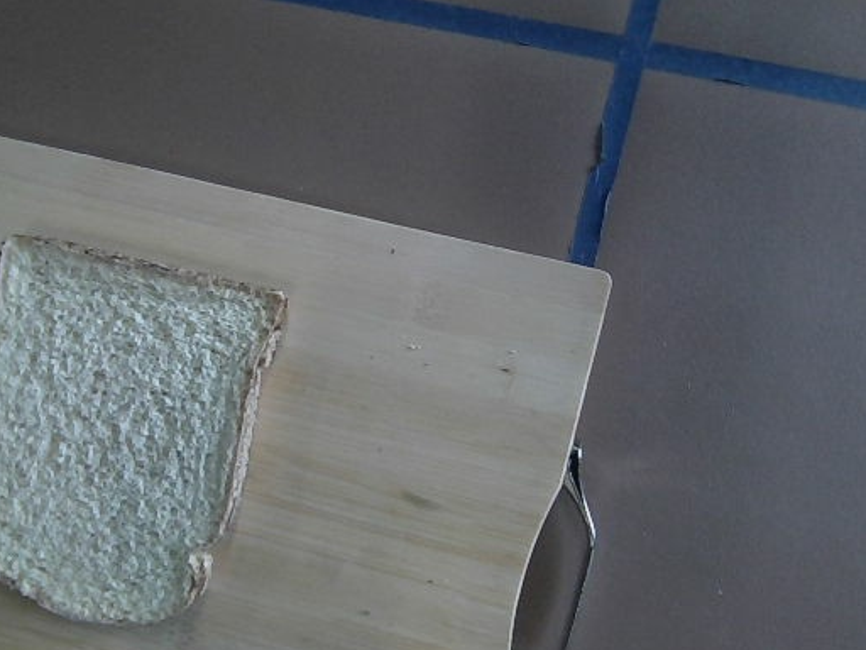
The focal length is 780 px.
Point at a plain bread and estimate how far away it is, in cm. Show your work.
Location: (117, 427)
Opposite edges: (66, 616), (147, 263)
Span in the image = √((147 − 66)² + (616 − 263)²) = 362 px
Real span ≈ 14.3 cm
Distance from the camera = focal length × real span ÷ span in the image = 780 × 14.3 ÷ 362 = 30.8 cm
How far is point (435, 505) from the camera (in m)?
0.299
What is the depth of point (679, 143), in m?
0.298
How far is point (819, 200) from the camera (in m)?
0.293
